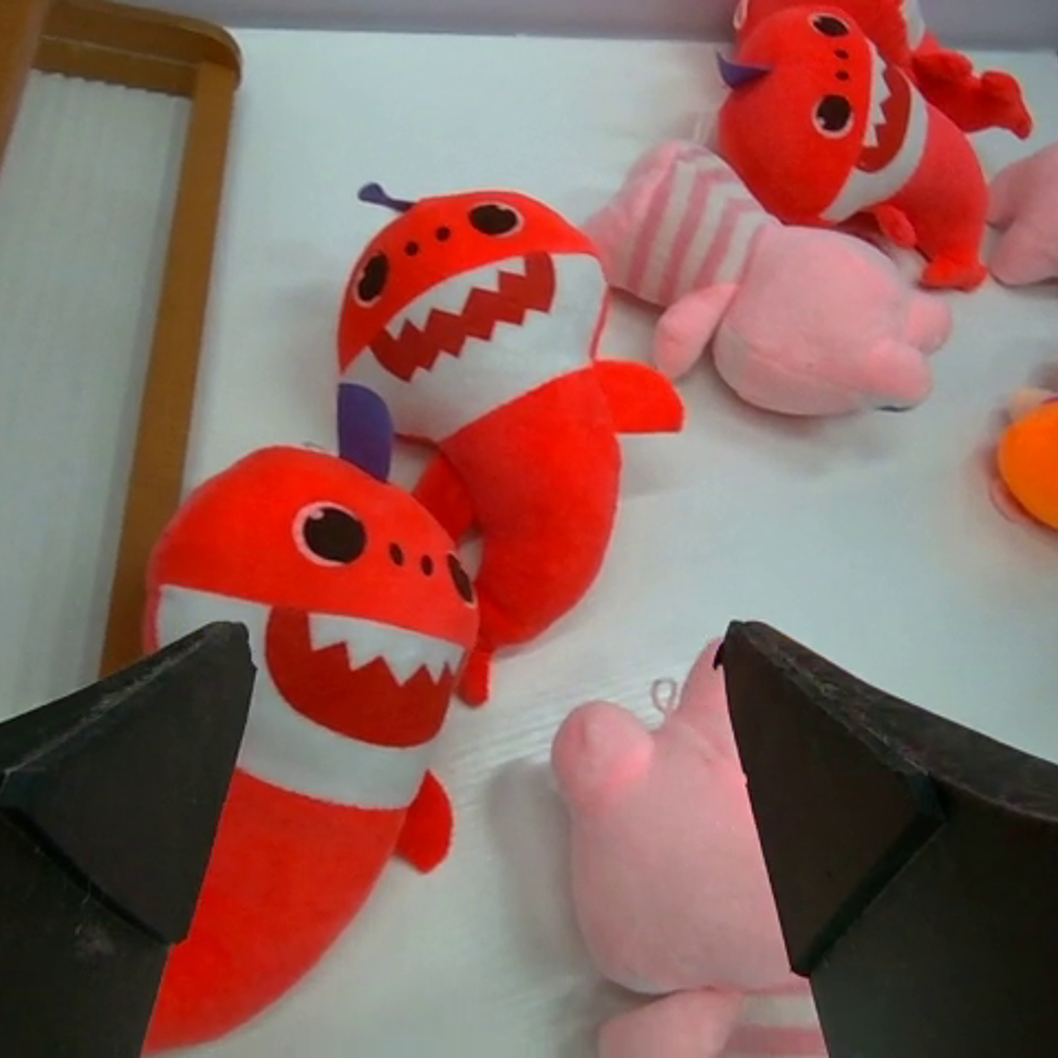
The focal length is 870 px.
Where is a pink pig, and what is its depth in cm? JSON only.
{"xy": [814, 325], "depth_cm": 41.8}
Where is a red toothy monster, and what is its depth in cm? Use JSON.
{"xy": [829, 133], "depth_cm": 48.6}
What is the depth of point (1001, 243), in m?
0.585
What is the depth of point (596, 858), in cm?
29.7
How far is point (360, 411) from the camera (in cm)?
31.7
